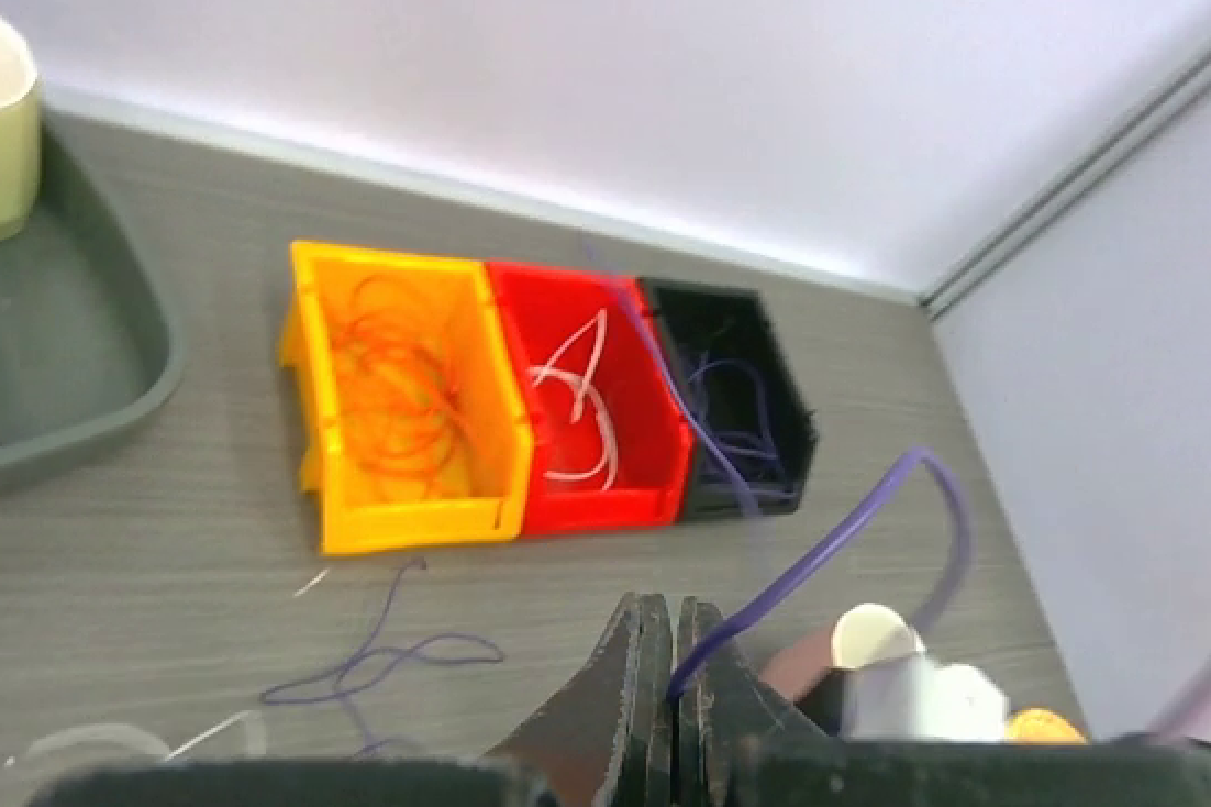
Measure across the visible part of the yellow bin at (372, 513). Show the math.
True span ≈ 18.3 cm
Opposite edges: (393, 253), (419, 545)
Span in pixels = √((419 − 393)² + (545 − 253)²) = 293 px
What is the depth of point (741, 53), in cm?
67.3
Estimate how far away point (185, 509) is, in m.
0.480
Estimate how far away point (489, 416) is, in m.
0.552
